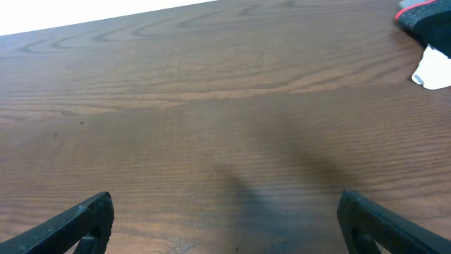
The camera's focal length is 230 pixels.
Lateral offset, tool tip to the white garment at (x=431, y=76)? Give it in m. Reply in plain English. Measured sideways from the fingers, the position of the white garment at (x=431, y=76) is 0.251m right.
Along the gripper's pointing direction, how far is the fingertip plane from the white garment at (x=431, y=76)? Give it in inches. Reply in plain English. The fingertips would draw level with the white garment at (x=431, y=76) after a forward move of 8.1in.
